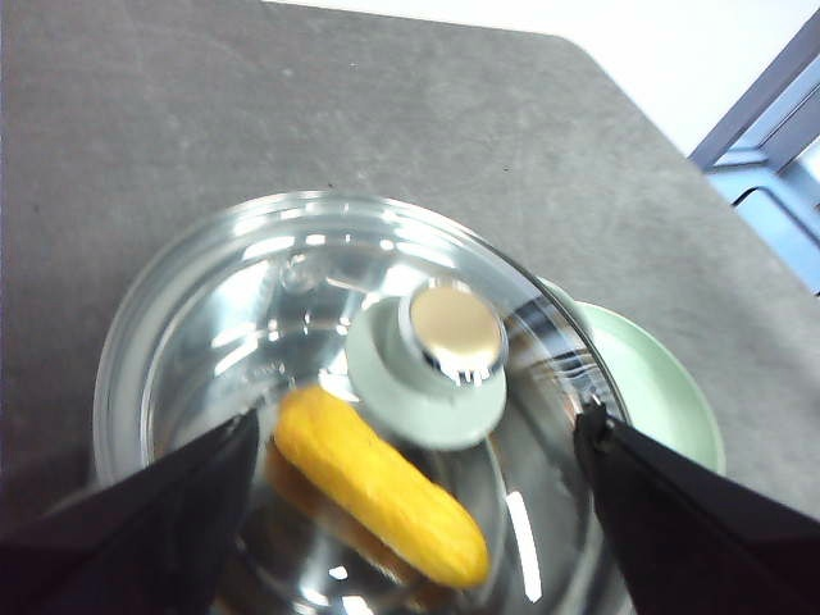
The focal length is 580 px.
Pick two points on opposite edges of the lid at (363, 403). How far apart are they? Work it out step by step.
Real size ≈ 24.2 cm
Edges: (95, 403), (619, 403)
Apparent size = 619 - 95 = 524 px
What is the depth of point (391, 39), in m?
0.76
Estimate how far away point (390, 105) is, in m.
0.66
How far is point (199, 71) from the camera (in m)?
0.56
